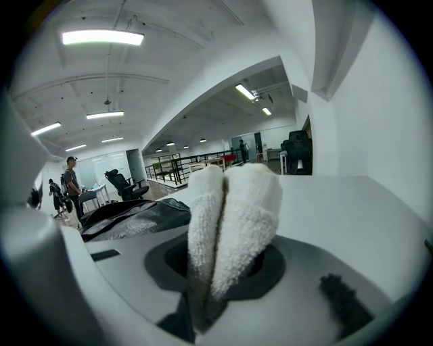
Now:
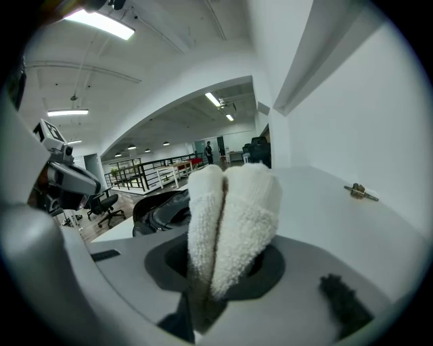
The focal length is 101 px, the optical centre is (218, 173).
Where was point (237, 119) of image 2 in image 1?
[275, 112]
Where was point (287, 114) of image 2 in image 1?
[330, 98]
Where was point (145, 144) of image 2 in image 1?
[184, 141]
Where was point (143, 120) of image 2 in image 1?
[174, 118]
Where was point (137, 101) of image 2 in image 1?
[168, 101]
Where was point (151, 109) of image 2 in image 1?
[180, 107]
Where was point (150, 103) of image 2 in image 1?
[179, 101]
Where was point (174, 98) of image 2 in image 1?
[200, 93]
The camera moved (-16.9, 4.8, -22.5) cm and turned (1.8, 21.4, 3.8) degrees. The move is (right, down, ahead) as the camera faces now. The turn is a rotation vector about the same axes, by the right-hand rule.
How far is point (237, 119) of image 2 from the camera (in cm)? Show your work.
Same point in image 1: (275, 112)
Lens distortion: too large to triangulate
Depth by eye ≈ 499.1 cm
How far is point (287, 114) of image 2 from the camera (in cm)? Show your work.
Same point in image 1: (330, 98)
Lens distortion: too large to triangulate
Depth by eye ≈ 107.9 cm
